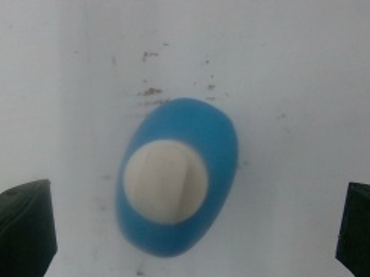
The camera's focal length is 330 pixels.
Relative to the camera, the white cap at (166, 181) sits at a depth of 11.7 centimeters.
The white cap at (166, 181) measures 3.2 centimeters across.
